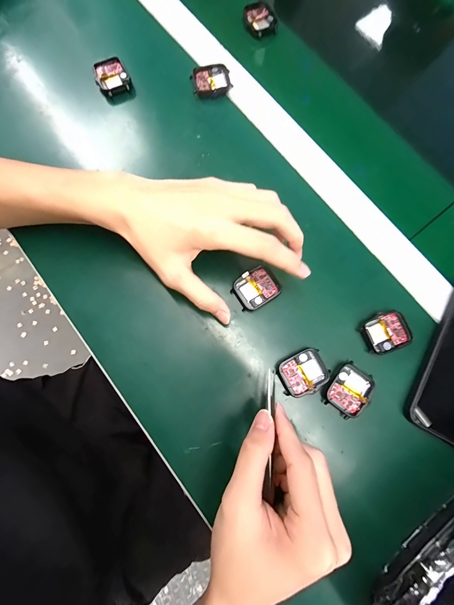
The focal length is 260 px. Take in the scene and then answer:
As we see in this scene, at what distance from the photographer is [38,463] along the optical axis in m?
0.337

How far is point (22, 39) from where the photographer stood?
1.083 feet

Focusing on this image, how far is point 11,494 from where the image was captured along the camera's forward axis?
0.312 m

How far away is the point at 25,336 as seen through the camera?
3.279 feet

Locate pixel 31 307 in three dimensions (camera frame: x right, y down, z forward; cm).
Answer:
(-76.3, 1.9, 101.4)

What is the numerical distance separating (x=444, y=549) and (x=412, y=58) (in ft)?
4.140

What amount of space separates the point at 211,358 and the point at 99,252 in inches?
6.52

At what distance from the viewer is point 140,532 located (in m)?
0.365

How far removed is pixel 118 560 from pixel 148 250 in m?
0.408

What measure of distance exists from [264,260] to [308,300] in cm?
8.9

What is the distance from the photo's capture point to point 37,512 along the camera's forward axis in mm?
319

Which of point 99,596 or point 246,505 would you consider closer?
point 246,505

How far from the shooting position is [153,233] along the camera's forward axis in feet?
0.720

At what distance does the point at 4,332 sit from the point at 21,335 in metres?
0.066

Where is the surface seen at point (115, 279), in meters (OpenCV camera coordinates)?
(-0.121, -0.025, 0.281)

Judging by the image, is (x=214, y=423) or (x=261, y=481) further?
(x=214, y=423)

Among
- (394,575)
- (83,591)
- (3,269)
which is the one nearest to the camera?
(394,575)

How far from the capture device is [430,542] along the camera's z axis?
0.739 ft

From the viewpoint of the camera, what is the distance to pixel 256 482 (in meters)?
0.187

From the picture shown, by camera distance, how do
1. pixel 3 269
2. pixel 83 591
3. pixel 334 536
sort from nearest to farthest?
pixel 334 536
pixel 83 591
pixel 3 269

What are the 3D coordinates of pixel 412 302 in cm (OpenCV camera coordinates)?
(19.9, 0.0, 28.0)

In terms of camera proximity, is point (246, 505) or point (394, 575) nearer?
point (246, 505)

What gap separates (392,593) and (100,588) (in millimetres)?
335
